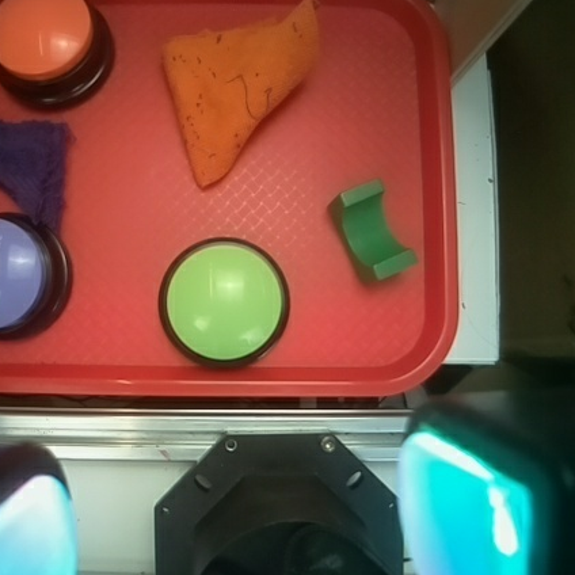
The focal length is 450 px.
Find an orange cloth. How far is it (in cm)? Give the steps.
Location: (231, 83)
Edge pixels: (176, 117), (308, 75)
Span in the image = sqrt((308 - 176)^2 + (117 - 75)^2) = 139 px
True span: about 9.0 cm
Distance = focal length * true span / span in the image = 450 * 9.0 / 139 = 29.1 cm
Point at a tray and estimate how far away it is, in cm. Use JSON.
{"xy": [396, 364], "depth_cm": 30.0}
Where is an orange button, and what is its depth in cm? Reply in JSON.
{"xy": [46, 35], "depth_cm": 27.8}
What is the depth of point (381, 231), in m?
0.298
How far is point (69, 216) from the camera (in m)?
0.301
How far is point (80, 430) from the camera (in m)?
0.288
